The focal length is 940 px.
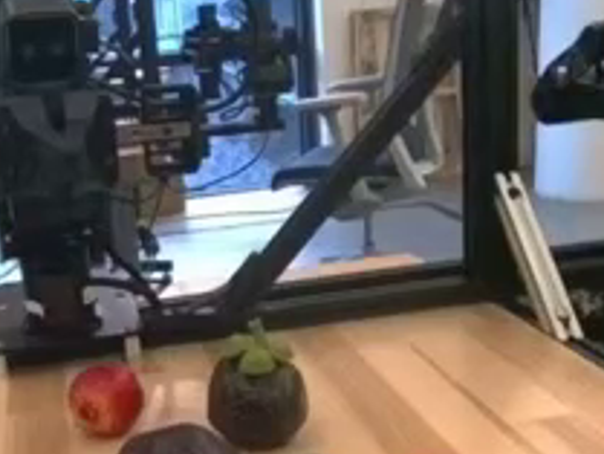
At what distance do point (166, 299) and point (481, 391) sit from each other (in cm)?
29.8

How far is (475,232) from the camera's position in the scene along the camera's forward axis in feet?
2.65

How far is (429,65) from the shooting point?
30.00 inches

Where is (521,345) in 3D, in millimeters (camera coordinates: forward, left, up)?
(704, -158, -89)

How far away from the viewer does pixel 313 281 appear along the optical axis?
0.82 metres

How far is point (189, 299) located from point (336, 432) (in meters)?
0.26

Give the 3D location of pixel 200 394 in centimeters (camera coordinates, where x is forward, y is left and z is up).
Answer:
(65.0, 7.2, -11.9)

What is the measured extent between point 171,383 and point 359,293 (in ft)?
0.66

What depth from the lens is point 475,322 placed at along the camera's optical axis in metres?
0.76

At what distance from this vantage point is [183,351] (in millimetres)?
741

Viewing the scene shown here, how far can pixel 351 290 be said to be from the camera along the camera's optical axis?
0.82 meters

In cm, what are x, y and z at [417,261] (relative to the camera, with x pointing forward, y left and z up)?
(93.9, -10.9, -3.7)

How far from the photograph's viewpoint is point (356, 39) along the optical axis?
4.65 metres

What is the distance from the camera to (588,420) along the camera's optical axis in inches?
22.58

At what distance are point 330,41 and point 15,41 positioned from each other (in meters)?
4.14

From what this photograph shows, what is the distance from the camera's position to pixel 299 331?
30.39 inches

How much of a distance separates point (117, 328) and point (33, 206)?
117 mm
